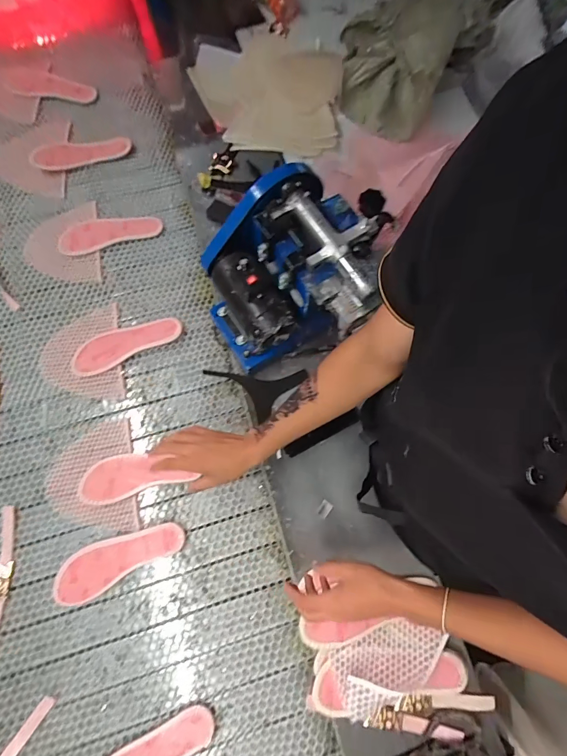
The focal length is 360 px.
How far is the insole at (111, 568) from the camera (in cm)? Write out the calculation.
Edges: (53, 596), (178, 525)
True size ≈ 25.8 cm
Size in pixels = √((178 - 53)² + (596 - 525)²) = 144 px
Distance = focal length · true size / size in pixels = 360 · 25.8 / 144 = 64.5 cm
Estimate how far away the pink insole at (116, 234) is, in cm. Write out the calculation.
Edges: (57, 246), (161, 220)
True size ≈ 24.7 cm
Size in pixels = √((161 - 57)² + (246 - 220)²) = 107 px
Distance = focal length · true size / size in pixels = 360 · 24.7 / 107 = 83.1 cm
